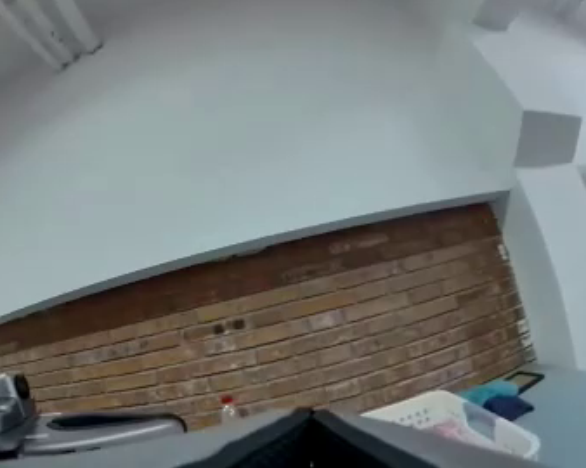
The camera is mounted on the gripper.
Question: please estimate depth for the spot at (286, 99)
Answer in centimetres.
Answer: Roughly 94.3 centimeters from the viewpoint.

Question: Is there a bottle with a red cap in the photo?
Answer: Yes, there is.

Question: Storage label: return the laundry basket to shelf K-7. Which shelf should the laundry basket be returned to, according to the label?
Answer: The laundry basket should be returned to shelf K-7.

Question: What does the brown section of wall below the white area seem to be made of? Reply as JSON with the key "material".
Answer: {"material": "brick"}

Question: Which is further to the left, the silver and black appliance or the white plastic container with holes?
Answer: The silver and black appliance is further to the left.

